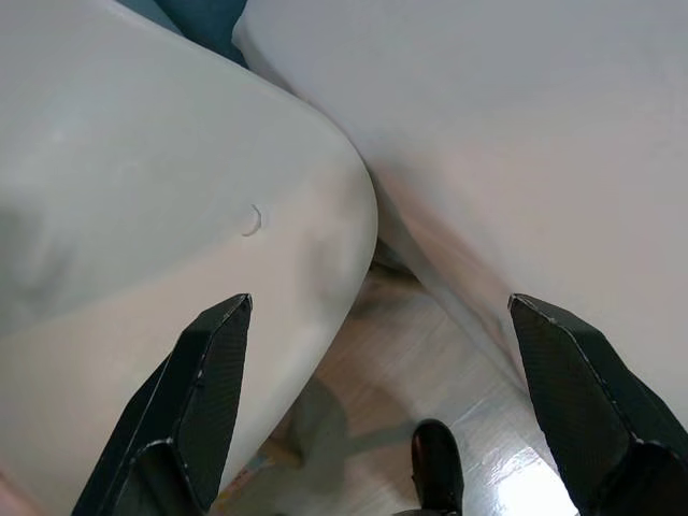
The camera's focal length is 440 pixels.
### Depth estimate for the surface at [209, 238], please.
15.0 in

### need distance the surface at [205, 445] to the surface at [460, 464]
30.9 in

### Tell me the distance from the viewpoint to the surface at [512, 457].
29.7 in

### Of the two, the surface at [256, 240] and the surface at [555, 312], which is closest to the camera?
the surface at [555, 312]

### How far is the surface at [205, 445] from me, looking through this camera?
3.1 in

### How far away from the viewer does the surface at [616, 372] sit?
3.0 in

